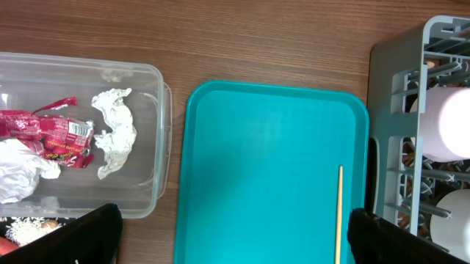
quick check: the red shiny snack wrapper left or right of the tool tip
=> Left
Is the bare teal tray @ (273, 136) right of the gripper or left of it?
=> Right
how far do the fingers have to go forward to get to the red shiny snack wrapper
=> 23.8 centimeters
Distance the end effector must still advance to draw level with the bare teal tray?
=> 28.7 centimeters
